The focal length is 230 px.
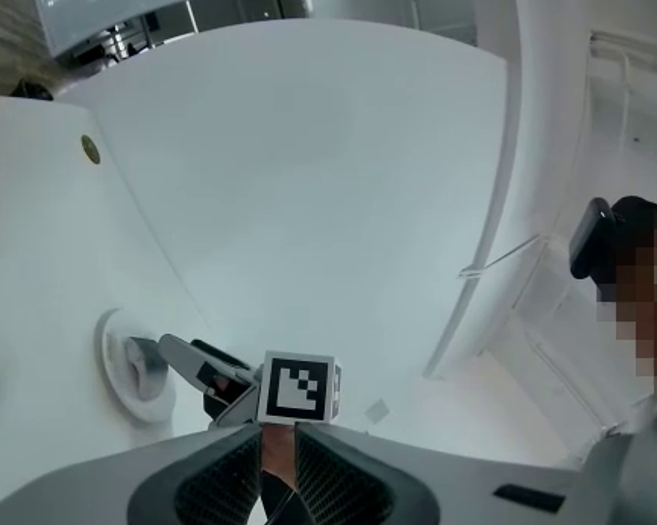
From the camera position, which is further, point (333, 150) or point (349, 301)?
point (349, 301)

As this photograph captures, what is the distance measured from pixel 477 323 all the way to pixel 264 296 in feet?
5.79

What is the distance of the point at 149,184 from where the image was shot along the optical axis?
1.373ft

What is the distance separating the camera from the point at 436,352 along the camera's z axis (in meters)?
1.77

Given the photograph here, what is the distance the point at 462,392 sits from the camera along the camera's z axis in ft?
6.43

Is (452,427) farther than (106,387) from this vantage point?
Yes

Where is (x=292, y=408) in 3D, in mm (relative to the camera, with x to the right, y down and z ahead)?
(-28, 123, 166)

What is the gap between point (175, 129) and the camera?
1.323ft

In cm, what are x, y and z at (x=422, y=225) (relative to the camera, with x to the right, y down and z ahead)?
(37.2, -15.3, 91.6)

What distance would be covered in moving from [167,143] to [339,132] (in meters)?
0.41

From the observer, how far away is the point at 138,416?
0.16 metres

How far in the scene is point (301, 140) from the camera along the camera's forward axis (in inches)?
21.88

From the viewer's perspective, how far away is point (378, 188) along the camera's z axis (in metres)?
0.73

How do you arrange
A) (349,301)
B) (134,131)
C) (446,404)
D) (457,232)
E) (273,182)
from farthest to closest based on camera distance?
(446,404), (457,232), (349,301), (273,182), (134,131)

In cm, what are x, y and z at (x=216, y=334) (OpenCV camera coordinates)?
(-38.5, 24.2, 69.7)

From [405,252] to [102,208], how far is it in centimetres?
95.6

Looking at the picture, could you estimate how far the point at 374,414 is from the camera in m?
1.83

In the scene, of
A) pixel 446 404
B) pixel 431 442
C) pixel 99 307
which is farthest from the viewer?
pixel 446 404

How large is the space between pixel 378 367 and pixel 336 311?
0.77m

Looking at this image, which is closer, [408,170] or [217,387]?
[217,387]

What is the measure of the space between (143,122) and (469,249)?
4.625ft

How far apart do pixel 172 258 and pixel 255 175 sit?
304 mm

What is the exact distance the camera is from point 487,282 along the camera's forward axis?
138.8 centimetres
